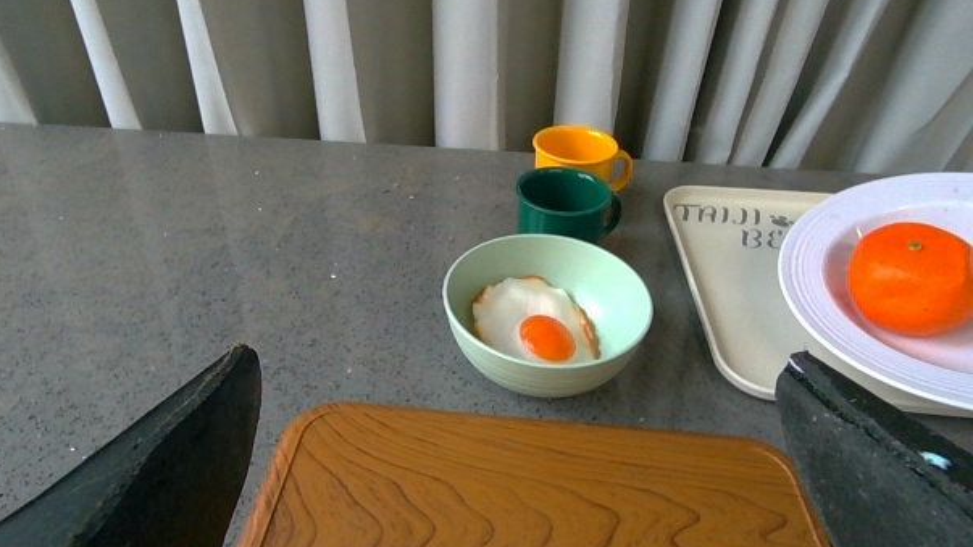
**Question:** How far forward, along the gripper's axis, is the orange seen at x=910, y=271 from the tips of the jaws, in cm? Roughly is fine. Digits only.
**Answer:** 27

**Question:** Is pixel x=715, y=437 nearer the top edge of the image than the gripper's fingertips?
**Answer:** No.

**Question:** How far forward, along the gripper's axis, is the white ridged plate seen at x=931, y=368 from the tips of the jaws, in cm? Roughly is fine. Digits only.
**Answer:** 22

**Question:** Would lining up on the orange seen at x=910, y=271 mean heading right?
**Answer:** Yes.

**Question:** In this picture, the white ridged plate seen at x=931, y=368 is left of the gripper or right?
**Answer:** right

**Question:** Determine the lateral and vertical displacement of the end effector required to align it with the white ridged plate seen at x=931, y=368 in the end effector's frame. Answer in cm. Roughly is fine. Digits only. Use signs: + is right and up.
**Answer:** (28, -20)

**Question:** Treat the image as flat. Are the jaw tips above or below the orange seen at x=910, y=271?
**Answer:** Below.

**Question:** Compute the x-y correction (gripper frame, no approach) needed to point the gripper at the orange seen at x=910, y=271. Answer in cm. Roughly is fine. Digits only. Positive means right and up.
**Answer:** (29, -16)

